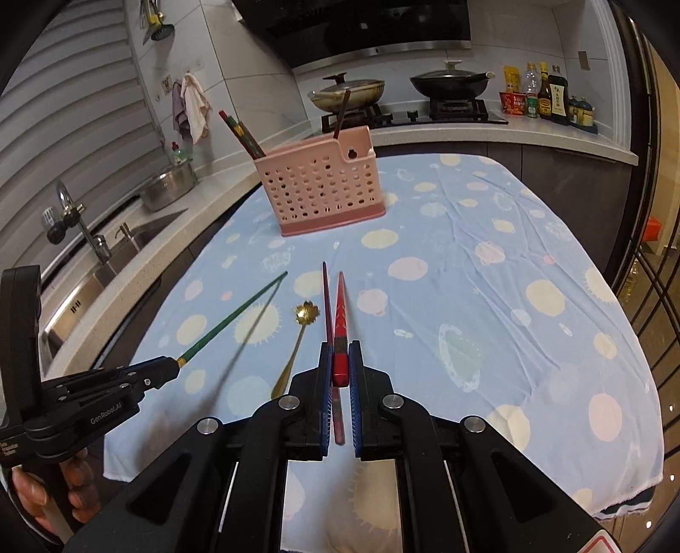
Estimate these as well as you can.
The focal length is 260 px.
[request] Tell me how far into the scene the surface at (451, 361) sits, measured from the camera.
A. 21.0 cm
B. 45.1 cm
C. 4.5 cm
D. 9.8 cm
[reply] A
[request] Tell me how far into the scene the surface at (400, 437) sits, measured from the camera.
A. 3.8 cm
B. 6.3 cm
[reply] B
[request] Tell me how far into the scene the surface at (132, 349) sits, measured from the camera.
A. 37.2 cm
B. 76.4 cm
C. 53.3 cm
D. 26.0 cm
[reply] A
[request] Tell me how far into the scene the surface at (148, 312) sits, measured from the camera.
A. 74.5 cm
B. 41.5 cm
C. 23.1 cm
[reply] B
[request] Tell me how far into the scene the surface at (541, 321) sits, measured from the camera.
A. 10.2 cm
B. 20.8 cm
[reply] B
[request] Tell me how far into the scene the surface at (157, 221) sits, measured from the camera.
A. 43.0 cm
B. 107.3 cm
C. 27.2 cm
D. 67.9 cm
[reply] D
